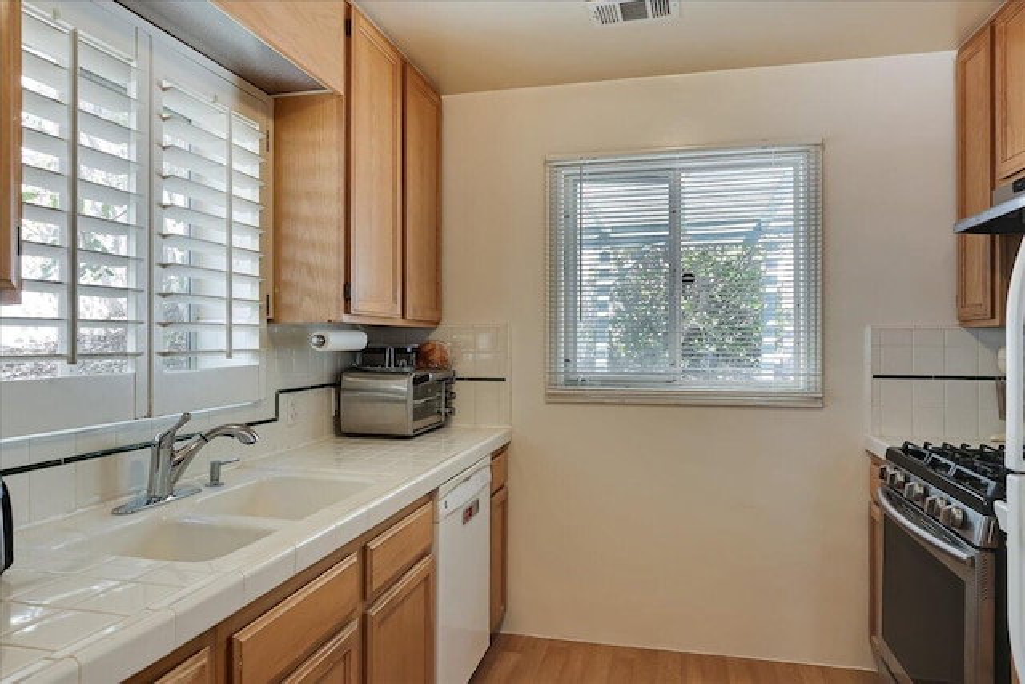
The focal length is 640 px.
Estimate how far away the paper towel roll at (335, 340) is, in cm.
228.7
